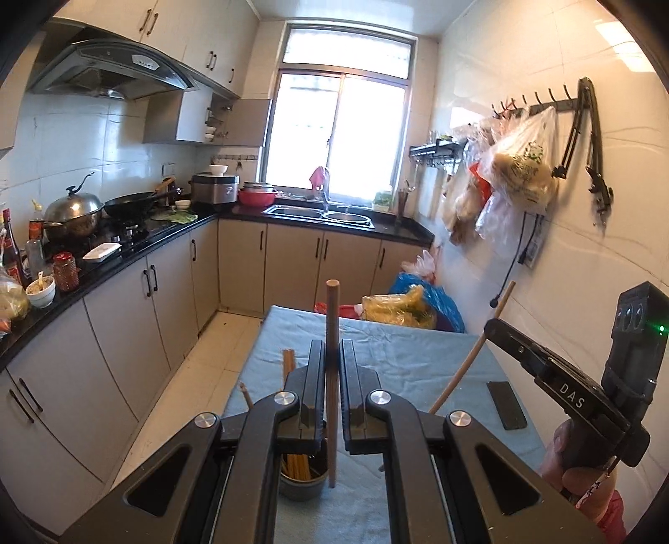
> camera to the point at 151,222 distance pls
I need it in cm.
113.3 centimetres
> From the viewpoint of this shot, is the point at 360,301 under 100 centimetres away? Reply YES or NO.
NO
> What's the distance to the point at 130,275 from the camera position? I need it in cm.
78.7 centimetres
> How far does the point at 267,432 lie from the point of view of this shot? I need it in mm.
61 millimetres
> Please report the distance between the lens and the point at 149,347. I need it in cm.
95.3 centimetres
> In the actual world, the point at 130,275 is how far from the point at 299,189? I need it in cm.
161.9 centimetres
